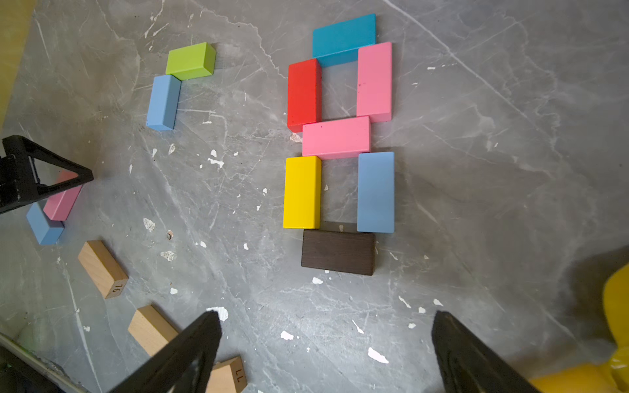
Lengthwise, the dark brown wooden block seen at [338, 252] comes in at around 0.058 metres.
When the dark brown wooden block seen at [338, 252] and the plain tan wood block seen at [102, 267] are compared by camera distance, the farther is the plain tan wood block.
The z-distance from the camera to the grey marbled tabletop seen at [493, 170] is 0.166 metres.
